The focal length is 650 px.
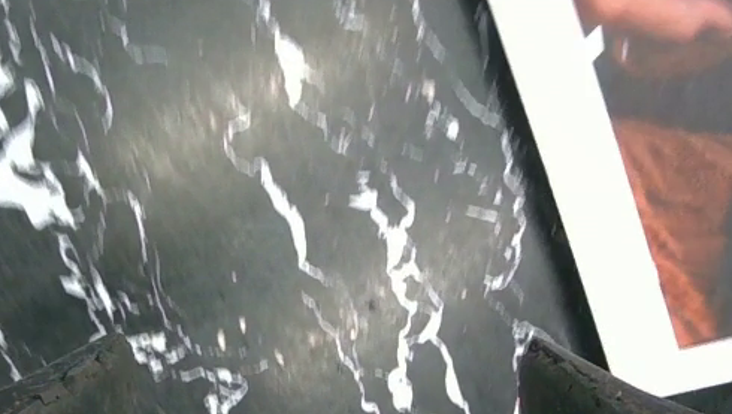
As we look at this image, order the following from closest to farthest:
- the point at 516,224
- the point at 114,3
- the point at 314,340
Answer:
1. the point at 114,3
2. the point at 314,340
3. the point at 516,224

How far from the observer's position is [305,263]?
30.0 centimetres

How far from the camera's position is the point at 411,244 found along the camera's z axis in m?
0.32

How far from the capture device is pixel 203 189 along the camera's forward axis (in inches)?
11.24

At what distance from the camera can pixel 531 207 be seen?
1.116 ft

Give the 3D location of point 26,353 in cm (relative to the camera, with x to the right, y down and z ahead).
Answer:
(-14.3, 6.1, 25.9)

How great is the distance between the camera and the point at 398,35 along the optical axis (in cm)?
31.7

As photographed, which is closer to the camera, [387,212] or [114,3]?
[114,3]

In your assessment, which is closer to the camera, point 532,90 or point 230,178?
point 230,178

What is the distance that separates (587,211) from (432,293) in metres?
0.10

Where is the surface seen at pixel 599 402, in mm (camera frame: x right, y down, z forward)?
(38, 32, 104)

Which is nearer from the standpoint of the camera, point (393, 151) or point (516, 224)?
point (393, 151)

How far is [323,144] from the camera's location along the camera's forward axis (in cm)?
30.4

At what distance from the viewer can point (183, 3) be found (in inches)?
11.22

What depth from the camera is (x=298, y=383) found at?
0.30 metres

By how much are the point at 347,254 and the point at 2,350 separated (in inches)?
6.12

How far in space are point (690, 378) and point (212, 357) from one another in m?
0.26

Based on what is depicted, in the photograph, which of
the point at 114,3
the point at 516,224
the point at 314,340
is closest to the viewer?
the point at 114,3

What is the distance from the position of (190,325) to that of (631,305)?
23.1cm

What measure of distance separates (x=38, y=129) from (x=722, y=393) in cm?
39.2

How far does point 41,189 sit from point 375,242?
0.15 metres

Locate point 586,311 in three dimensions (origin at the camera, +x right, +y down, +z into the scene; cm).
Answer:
(11.9, 5.7, 35.1)

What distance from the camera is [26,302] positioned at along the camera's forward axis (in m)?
0.26
